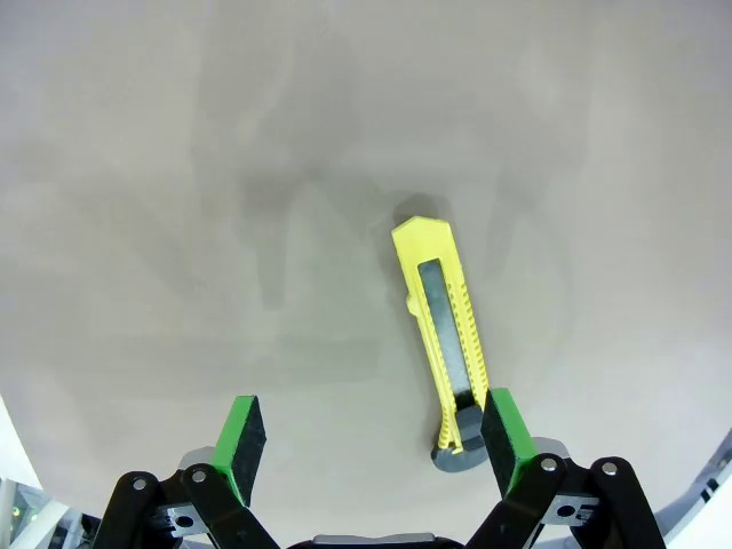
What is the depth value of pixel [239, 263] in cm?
16.2cm.
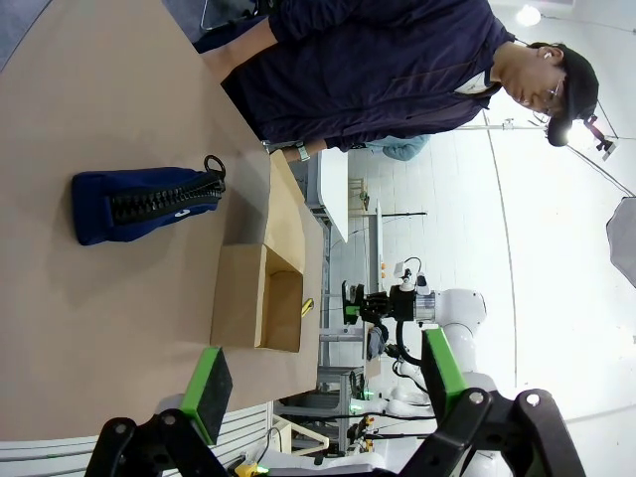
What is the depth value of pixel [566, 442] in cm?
7.2cm.
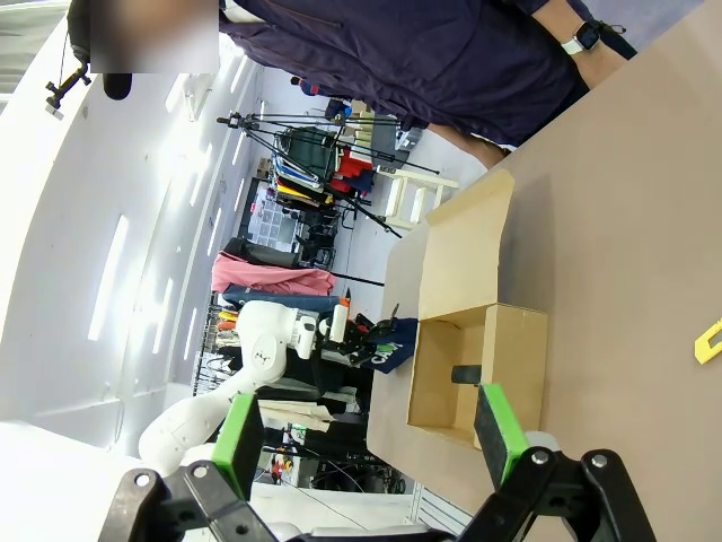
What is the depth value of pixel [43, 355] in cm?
205.9cm.
